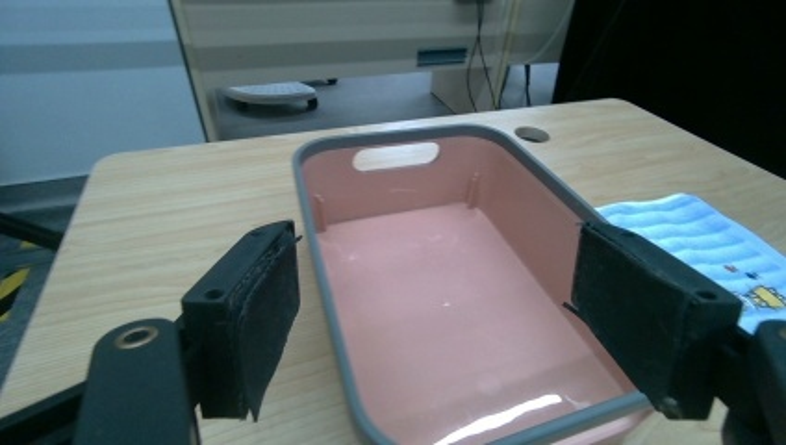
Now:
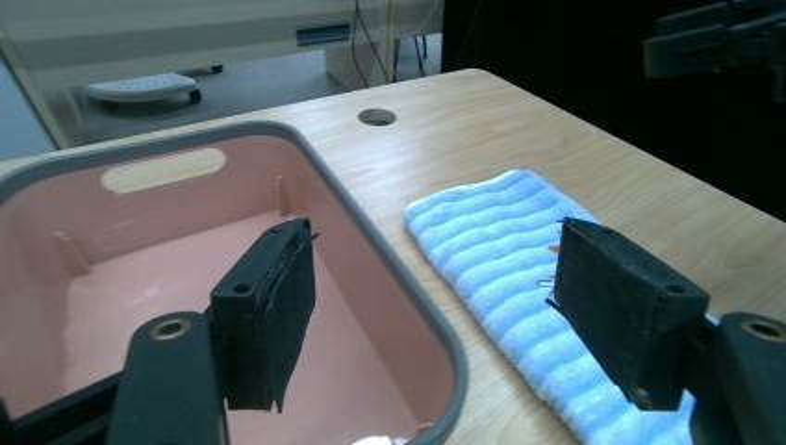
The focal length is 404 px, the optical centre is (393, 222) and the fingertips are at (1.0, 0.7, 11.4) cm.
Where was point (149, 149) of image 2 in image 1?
[390, 137]
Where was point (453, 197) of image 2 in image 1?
[624, 210]
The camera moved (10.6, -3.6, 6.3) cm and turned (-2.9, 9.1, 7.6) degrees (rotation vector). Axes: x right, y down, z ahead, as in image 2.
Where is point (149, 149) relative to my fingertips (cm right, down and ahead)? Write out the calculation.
Same point in image 1: (390, 137)
Lens distortion: small
Without the rotation = (390, 137) rotated by (2.9, -9.1, -7.6) degrees = (312, 119)
Parallax in x = 312 - 149 = 163 px
Pixels from centre = 312 - 393 = -81 px
Depth = (focal length * move right - pixels from centre * move ahead) / parallax = (404 * 10.6 - (-81) * 6.3) / 163 = (4282.4 - (-510.3)) / 163 = 4792.7 / 163 = 29.4 cm
Right of the camera: about -18.0 cm
Down from the camera: about -5.4 cm
Offset = (right, down, depth) - fingertips = (-18.0, -5.4, 29.4) - (1.0, 0.7, 11.4) = (-19.0, -6.1, 18.0) cm
If I closed now, would that point be between the fingertips? no
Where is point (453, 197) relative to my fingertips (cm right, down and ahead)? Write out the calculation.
Same point in image 1: (624, 210)
Lens distortion: small
Without the rotation = (624, 210) rotated by (2.9, -9.1, -7.6) degrees = (542, 167)
Parallax in x = 542 - 453 = 89 px
Pixels from centre = 542 - 393 = 149 px
Depth = (focal length * move right - pixels from centre * move ahead) / parallax = (404 * 10.6 - 149 * 6.3) / 89 = (4282.4 - 938.7) / 89 = 3343.7 / 89 = 37.6 cm
Right of the camera = (x - centre x) * depth / focal length = (453 - 393) * 37.6 / 404 = 5.6 cm
Down from the camera = (y - centre y) * depth / focal length = (197 - 222) * 37.6 / 404 = -2.3 cm
Offset = (right, down, depth) - fingertips = (5.6, -2.3, 37.6) - (1.0, 0.7, 11.4) = (4.6, -3.0, 26.2) cm
If I closed now, would that point be between the fingertips? no
